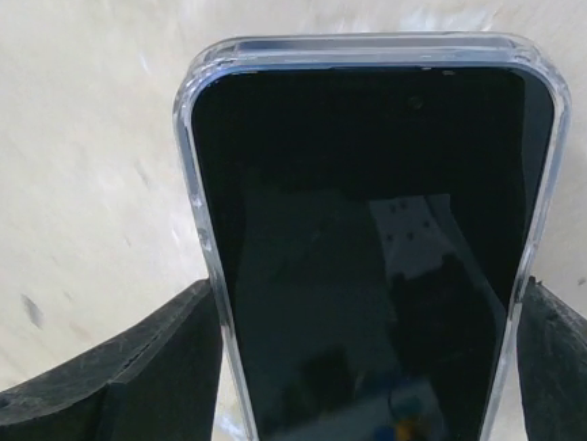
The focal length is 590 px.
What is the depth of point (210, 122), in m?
0.107
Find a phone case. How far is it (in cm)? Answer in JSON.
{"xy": [355, 50], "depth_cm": 10.4}
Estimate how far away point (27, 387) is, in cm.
8.3
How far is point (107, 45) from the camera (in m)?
0.241
